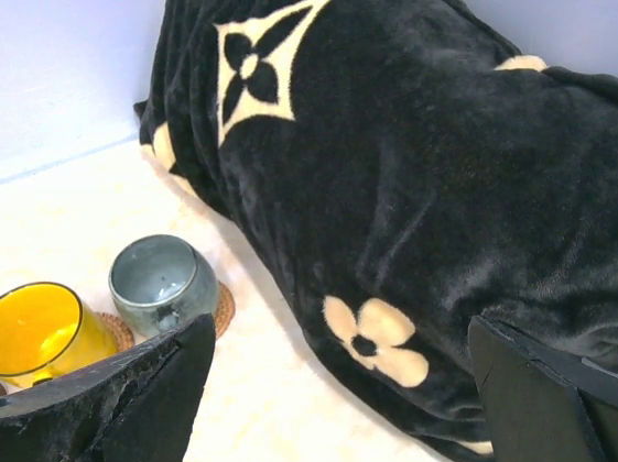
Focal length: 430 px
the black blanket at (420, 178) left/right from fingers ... 1.9 inches to the right
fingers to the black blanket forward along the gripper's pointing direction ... 5.5 inches
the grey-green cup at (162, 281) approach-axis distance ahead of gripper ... 8.3 inches
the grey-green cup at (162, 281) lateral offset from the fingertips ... 8.0 inches to the left
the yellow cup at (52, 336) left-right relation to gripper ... left
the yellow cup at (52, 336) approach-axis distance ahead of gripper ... 5.7 inches
